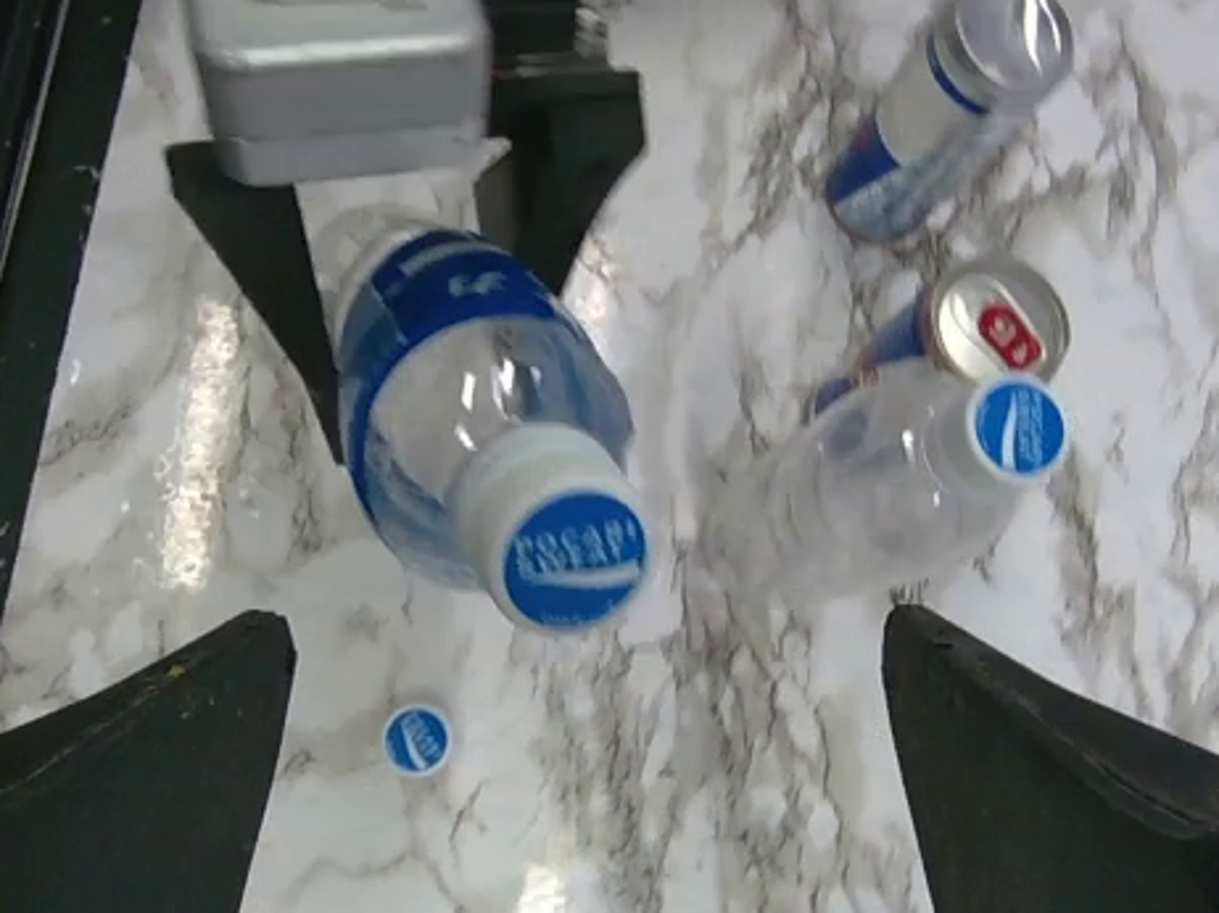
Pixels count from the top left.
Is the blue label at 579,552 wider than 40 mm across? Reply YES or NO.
NO
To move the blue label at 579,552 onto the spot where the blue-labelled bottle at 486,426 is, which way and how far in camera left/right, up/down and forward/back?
18 mm left, 22 mm up and 28 mm forward
